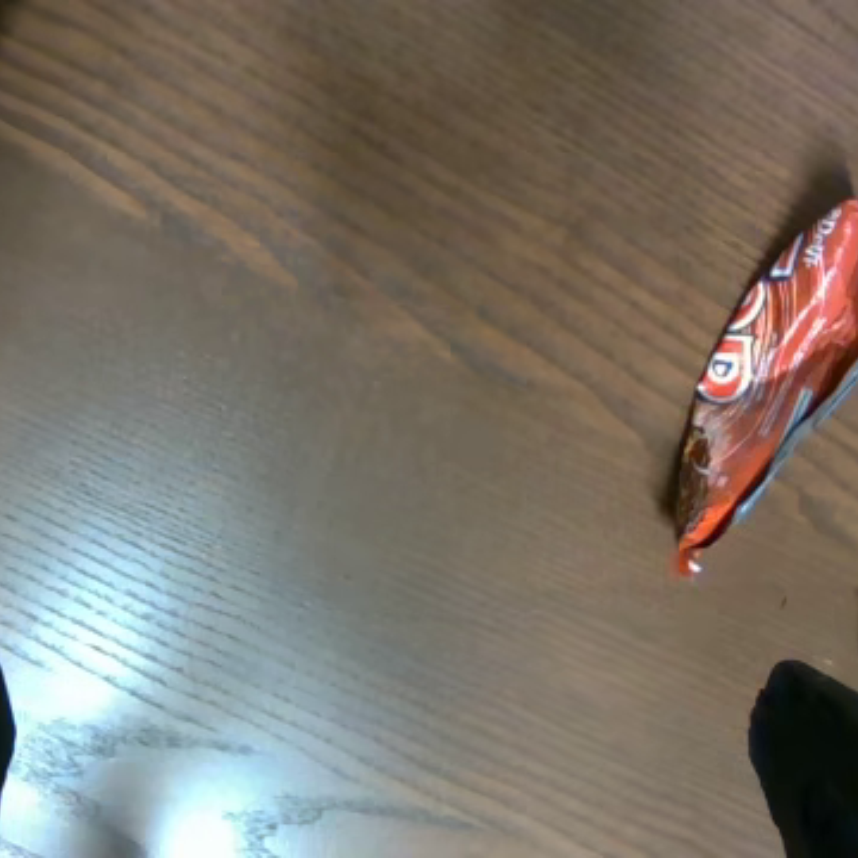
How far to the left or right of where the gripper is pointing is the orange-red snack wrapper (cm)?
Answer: The off-center distance of the orange-red snack wrapper from the gripper centerline is 17.2 cm right.
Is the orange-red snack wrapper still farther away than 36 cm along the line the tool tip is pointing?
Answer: no
